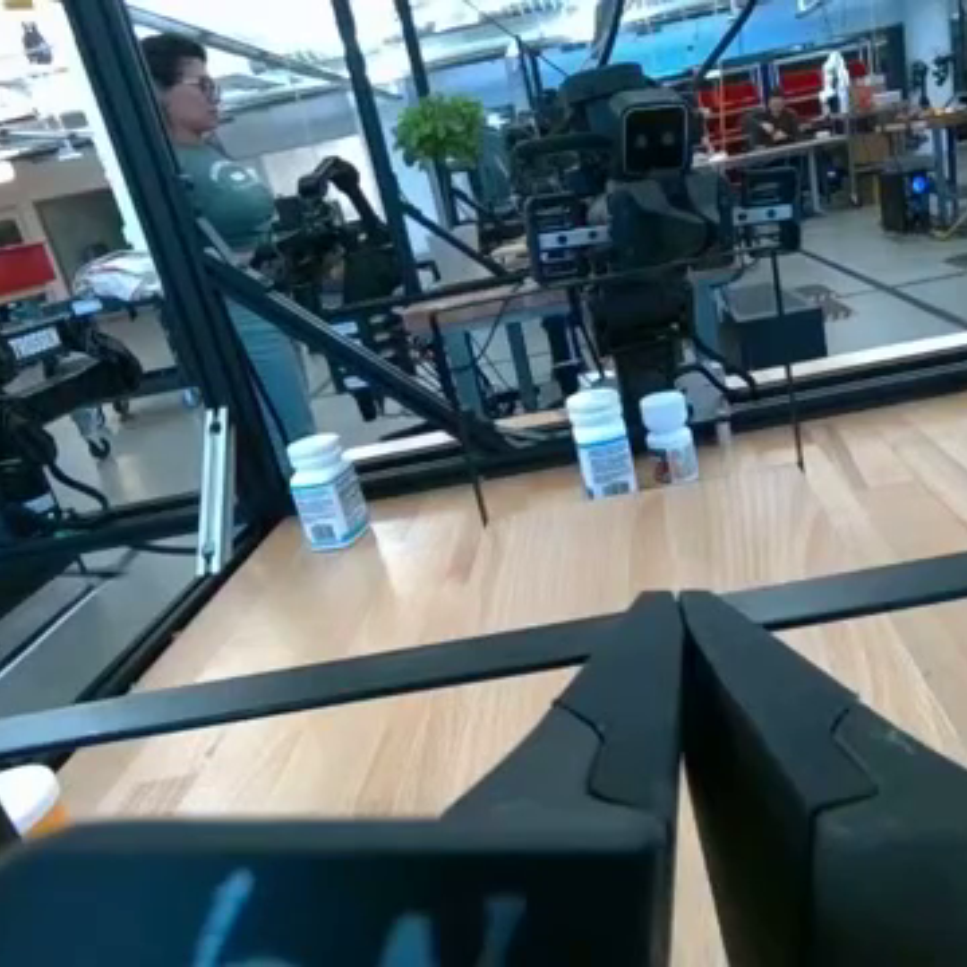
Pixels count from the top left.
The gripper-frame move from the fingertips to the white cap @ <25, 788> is 23.9 cm to the left, 17.3 cm down and 17.5 cm forward.
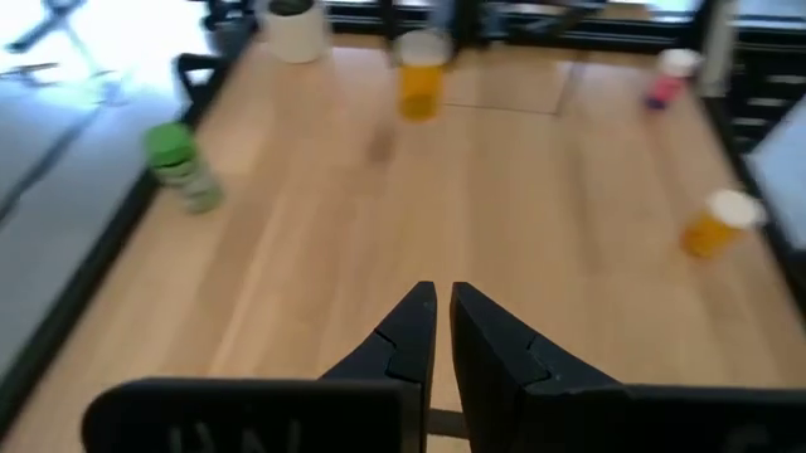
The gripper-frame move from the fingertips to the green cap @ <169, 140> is 25.2 cm to the left, 0.1 cm up and 31.8 cm forward.
